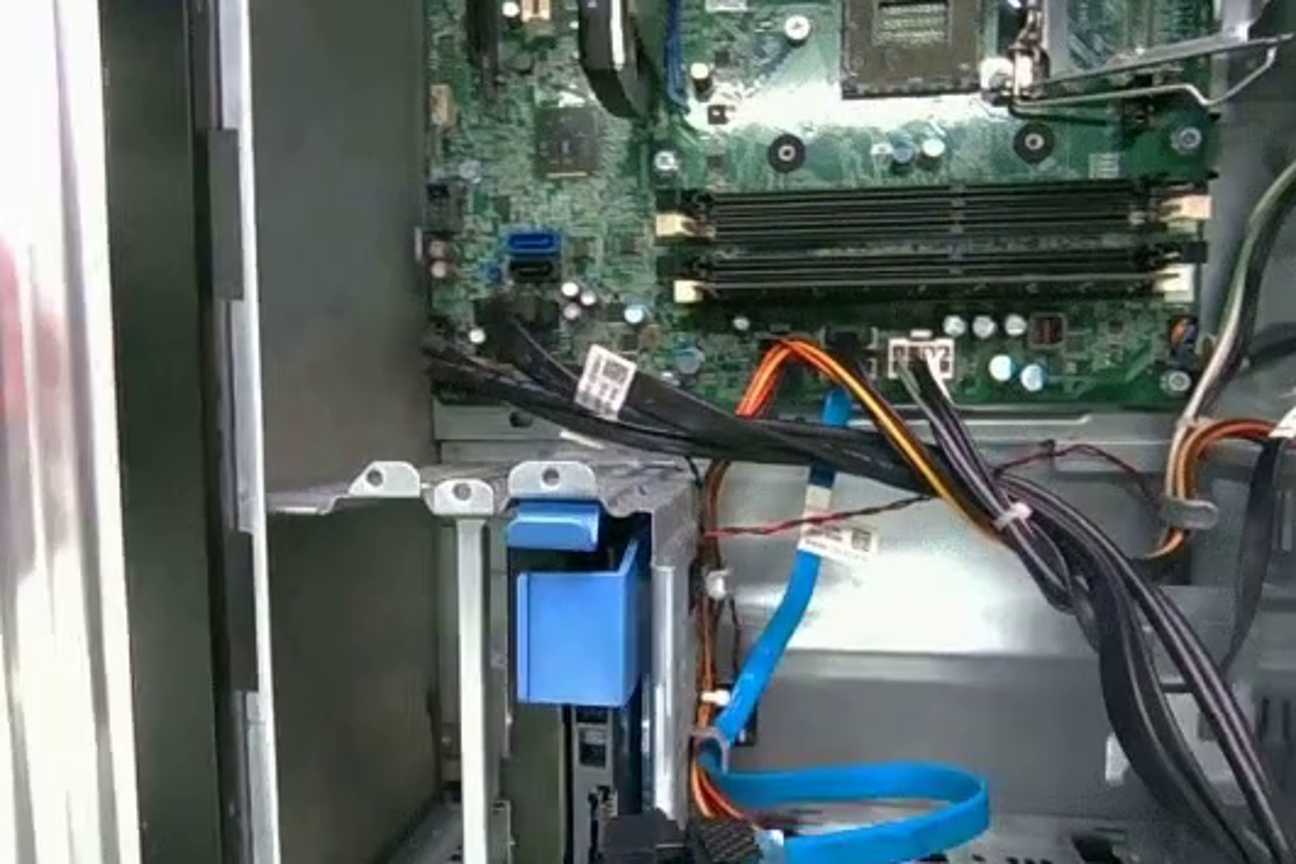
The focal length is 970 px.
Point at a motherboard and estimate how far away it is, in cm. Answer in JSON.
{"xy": [733, 123], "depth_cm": 31.1}
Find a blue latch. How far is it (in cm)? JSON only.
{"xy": [577, 613], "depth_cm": 18.8}
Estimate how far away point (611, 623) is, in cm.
18.8
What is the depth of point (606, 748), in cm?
19.4
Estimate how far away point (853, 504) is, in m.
0.275
